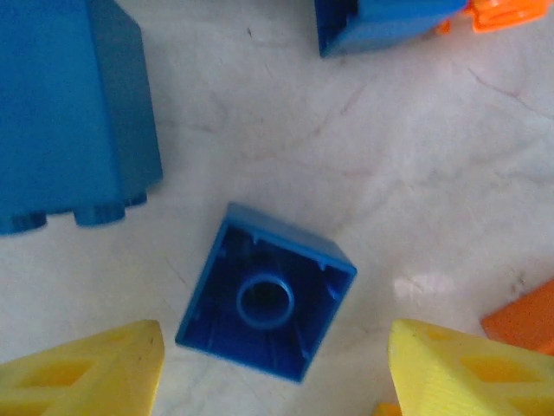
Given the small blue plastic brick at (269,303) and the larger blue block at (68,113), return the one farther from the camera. the small blue plastic brick
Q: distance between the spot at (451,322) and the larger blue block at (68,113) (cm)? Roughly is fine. 12 cm
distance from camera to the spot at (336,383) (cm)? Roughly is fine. 11 cm
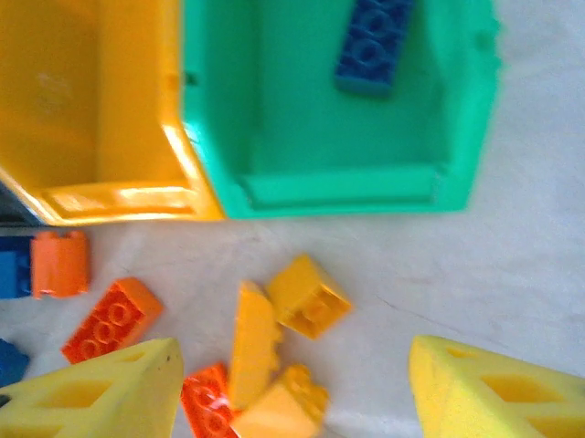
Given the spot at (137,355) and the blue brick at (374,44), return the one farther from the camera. the blue brick at (374,44)
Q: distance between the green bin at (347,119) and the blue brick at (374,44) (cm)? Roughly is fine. 4 cm
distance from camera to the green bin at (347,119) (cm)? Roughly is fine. 21 cm
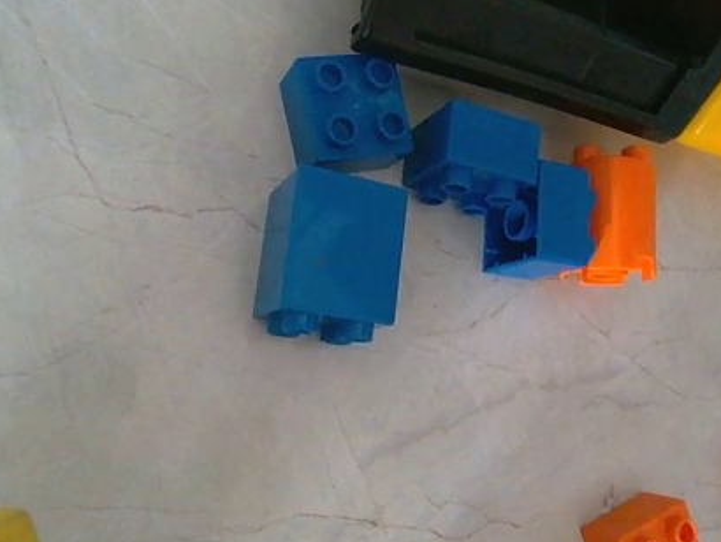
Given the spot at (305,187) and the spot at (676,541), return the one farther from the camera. the spot at (676,541)
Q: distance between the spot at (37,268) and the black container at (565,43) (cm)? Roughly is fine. 16 cm
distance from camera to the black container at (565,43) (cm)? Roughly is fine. 20 cm
